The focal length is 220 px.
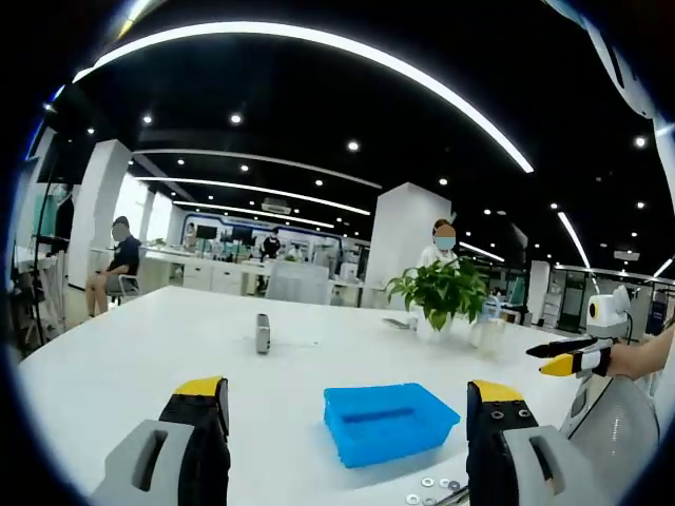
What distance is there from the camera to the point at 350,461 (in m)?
0.18

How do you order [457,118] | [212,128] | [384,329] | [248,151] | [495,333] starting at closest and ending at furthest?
[495,333] → [384,329] → [457,118] → [212,128] → [248,151]

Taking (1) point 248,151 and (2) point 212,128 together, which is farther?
(1) point 248,151

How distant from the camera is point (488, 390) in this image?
8.1 centimetres

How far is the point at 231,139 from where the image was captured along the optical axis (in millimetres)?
2625

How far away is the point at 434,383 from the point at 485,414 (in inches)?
17.75

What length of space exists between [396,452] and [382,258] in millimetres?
3263

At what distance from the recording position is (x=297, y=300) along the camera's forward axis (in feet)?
5.71

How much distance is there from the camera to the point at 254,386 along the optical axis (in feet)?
1.09

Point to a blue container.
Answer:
[389, 423]

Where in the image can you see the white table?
[159, 349]

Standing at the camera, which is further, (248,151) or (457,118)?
(248,151)

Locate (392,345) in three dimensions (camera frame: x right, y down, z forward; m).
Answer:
(0.141, 0.235, 0.696)

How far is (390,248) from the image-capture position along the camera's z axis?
10.649 ft

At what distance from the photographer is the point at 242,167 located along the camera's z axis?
3597 millimetres

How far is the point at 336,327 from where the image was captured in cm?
82.3

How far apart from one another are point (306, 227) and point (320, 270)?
370.5 cm

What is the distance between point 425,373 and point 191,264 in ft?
8.62

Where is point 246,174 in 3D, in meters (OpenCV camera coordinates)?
(-2.140, -2.054, 3.915)
